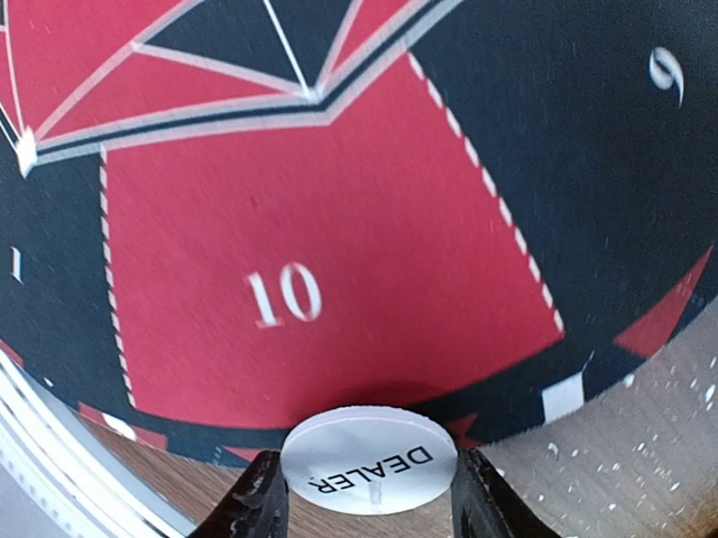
Tell me how far into the scene the point at column 278, row 85 sits, measured from the camera. Give it in centimeters. Format: JSON

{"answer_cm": 8.0}

Depth to the point at column 312, row 258, please. Give it in centimeters. Format: JSON

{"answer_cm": 8.9}

How far does the camera sit from the point at column 51, row 219? Give it in centimeters. Format: JSON

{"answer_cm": 9.9}

In terms of distance from the camera, does the point at column 657, row 275 exceed the point at column 148, row 509? Format: JSON

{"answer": false}

Find the depth of the point at column 223, row 434. Give it in centimeters. Format: JSON

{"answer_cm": 10.7}

Checking: how far is the point at column 550, row 293 from my camera right now? Give it in centimeters. Format: JSON

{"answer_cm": 8.3}

